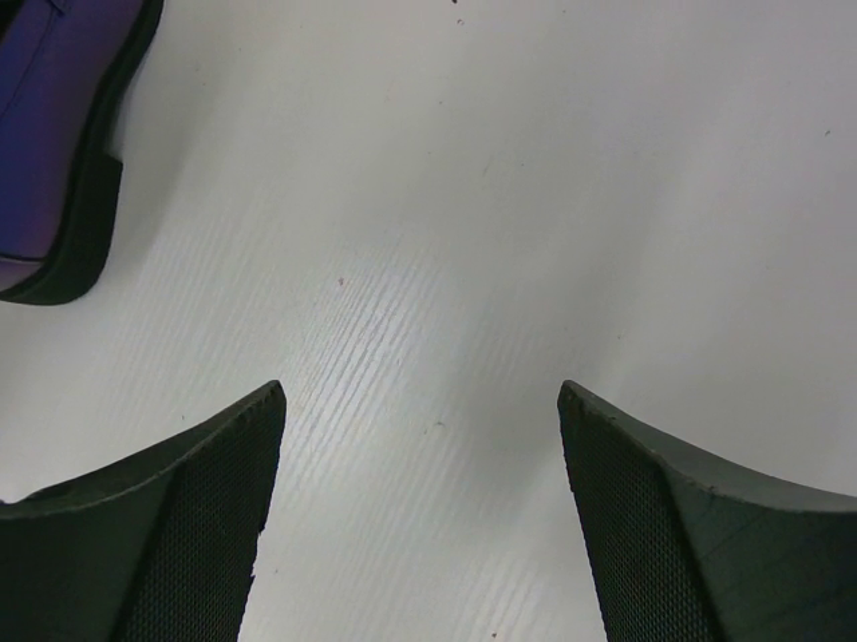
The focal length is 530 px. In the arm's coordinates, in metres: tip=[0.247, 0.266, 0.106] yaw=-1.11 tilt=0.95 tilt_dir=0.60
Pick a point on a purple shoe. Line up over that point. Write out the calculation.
Purple shoe: at (70, 52)
Where the gripper would land: (461, 382)
Error right in the picture: about -0.171 m
Error up in the picture: about 0.151 m
Picture right, in the arm's axes = (cos(yaw), sin(yaw)) = (cos(-1.11), sin(-1.11)) = (0.445, -0.896)
Picture up, in the arm's axes = (-sin(yaw), cos(yaw)) = (0.896, 0.445)
Move = error right * picture right + error up * picture up = -0.171 * (0.445, -0.896) + 0.151 * (0.896, 0.445) = (0.059, 0.220) m
Target = tip + move = (0.247, 0.266) + (0.059, 0.220) = (0.306, 0.486) m
Distance to move = sqrt(0.059^2 + 0.220^2) = 0.228 m
Lined up before moving (within 0.02 m)? 0.228 >= 0.02, so no
